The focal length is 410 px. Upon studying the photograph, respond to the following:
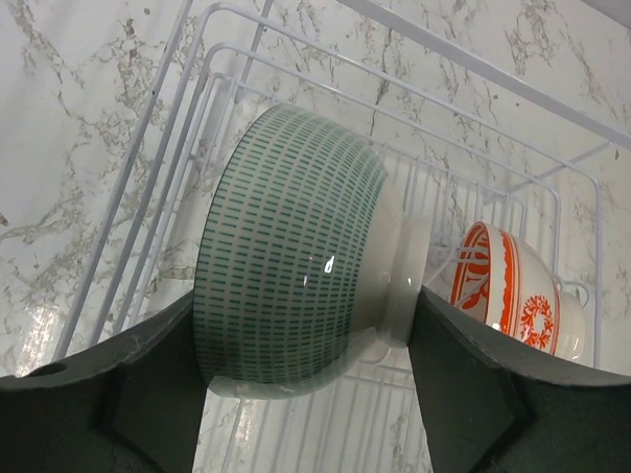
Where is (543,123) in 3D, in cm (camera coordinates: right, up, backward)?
(22.9, 11.3, -40.6)

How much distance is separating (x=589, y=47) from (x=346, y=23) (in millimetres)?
307

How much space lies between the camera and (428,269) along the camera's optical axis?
328mm

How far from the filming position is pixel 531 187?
0.385 metres

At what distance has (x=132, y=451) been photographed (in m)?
0.078

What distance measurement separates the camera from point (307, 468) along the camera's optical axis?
0.269 m

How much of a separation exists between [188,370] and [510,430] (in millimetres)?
80

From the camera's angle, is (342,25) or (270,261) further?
(342,25)

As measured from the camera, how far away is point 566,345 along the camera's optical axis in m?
0.211

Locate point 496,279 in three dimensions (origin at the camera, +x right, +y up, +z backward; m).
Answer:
(0.087, -0.021, -0.196)

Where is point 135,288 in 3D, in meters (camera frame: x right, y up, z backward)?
(-0.111, -0.032, -0.251)

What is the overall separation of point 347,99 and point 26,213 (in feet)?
0.777

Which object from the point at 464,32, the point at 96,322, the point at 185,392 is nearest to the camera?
the point at 185,392

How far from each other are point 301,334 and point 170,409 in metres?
0.038

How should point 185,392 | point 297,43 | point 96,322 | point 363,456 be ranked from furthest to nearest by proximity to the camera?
1. point 297,43
2. point 363,456
3. point 96,322
4. point 185,392

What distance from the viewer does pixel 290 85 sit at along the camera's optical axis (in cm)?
31.3

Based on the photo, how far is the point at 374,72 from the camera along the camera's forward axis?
245 millimetres

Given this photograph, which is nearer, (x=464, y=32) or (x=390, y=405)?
(x=390, y=405)

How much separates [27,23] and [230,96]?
0.131 metres

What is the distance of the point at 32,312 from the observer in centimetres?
23.1

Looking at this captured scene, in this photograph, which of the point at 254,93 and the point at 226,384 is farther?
the point at 254,93

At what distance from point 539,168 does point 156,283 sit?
35.9cm

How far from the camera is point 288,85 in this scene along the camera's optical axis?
0.312m
